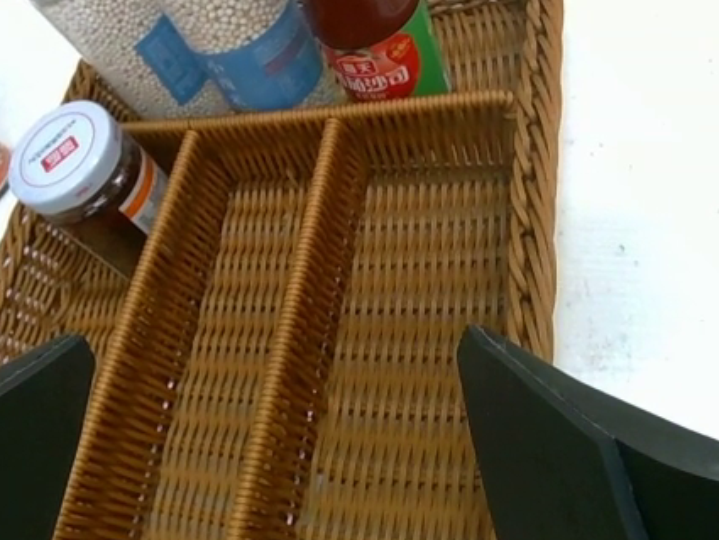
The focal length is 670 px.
**Question:** Which sits further from the lens, pixel x=542, y=506 or pixel x=530, y=251?
**Answer:** pixel x=530, y=251

**Question:** Identify the one closer to the camera: pixel x=484, y=82 or pixel x=82, y=498.
**Answer:** Should be pixel x=82, y=498.

**Question:** Where along the depth axis is pixel x=371, y=97, counting from the camera?
**Answer:** Depth: 0.325 m.

**Question:** Given pixel x=192, y=63 and pixel x=171, y=500, return the one closer to the camera.
**Answer:** Pixel x=171, y=500, it seems.

**Question:** Q: distance between pixel x=171, y=500 and pixel x=484, y=82?
**Answer:** It comes to 0.271 m.

